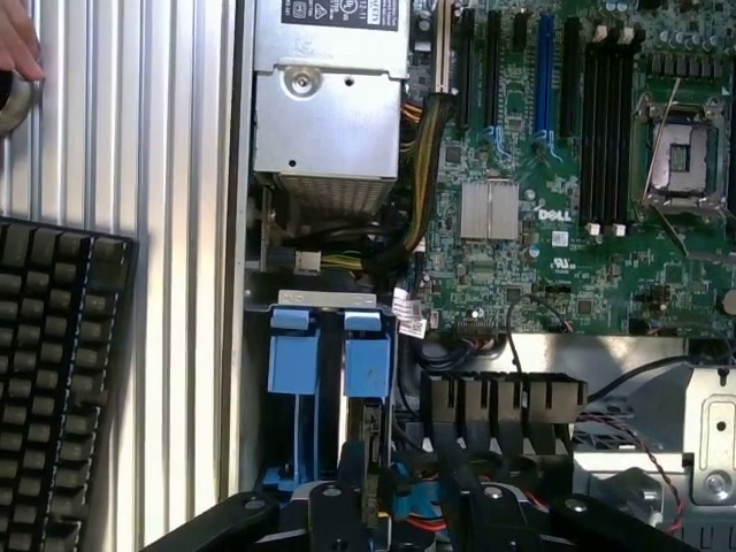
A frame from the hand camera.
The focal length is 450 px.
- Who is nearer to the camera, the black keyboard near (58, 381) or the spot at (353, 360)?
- the spot at (353, 360)
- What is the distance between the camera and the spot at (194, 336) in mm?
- 359 mm
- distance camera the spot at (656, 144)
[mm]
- 345 mm
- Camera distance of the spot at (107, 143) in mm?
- 348 mm
